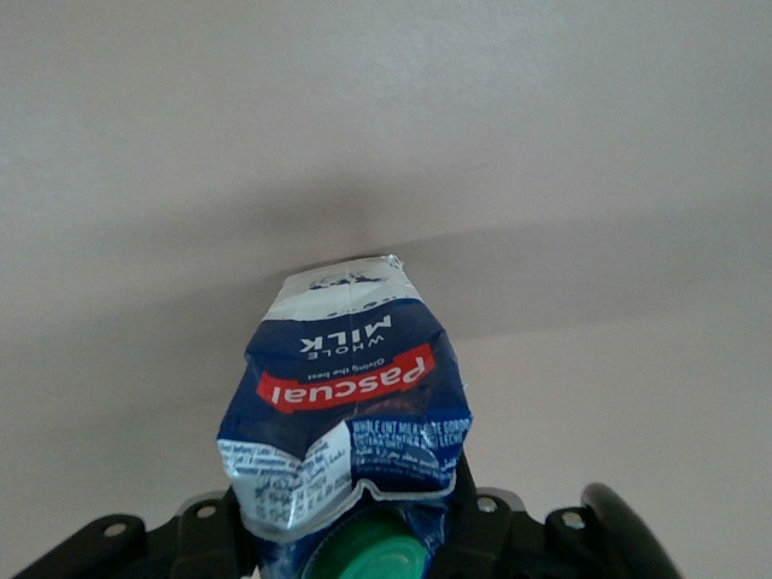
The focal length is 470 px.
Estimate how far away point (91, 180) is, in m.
0.269
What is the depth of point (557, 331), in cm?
31.7
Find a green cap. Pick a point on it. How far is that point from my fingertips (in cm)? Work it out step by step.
Where the fingertips would meet: pixel (358, 461), depth ~ 16.4 cm
Green cap: pixel (374, 545), depth ~ 10.8 cm
Forward = object depth - fingertip depth = 10.8 - 16.4 = -5.6 cm
Right of the fingertips ~ 0.7 cm
Down from the fingertips ~ 0.0 cm
Straight-line distance = sqrt(forward**2 + right**2 + down**2) = sqrt((-5.6)**2 + 0.7**2 + 0.0**2) = 5.6 cm
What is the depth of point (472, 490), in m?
0.123
